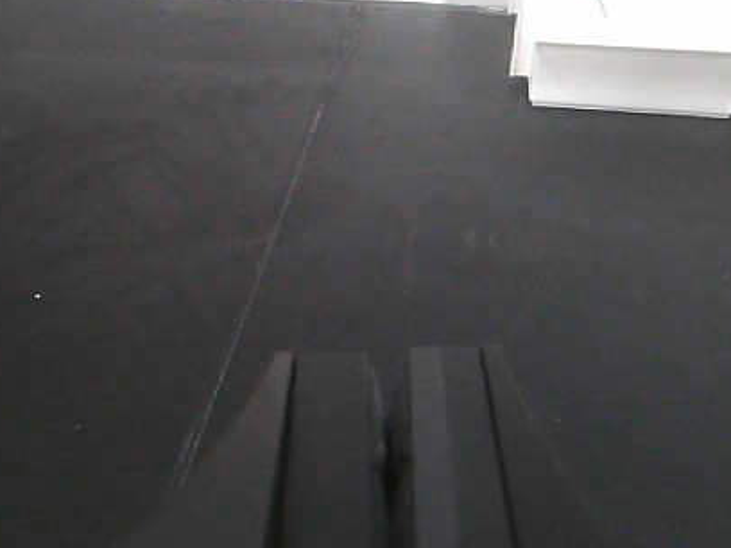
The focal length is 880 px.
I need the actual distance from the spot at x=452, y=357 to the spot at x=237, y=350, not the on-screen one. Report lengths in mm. 275 millimetres
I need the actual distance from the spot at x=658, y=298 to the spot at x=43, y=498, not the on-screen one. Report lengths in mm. 270 millimetres
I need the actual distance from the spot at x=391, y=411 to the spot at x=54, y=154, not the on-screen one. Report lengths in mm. 454 millimetres
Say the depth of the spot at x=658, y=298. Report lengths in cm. 40.7 centimetres
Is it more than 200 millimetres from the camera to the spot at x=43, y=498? yep
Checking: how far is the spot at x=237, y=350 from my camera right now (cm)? 37.5 centimetres
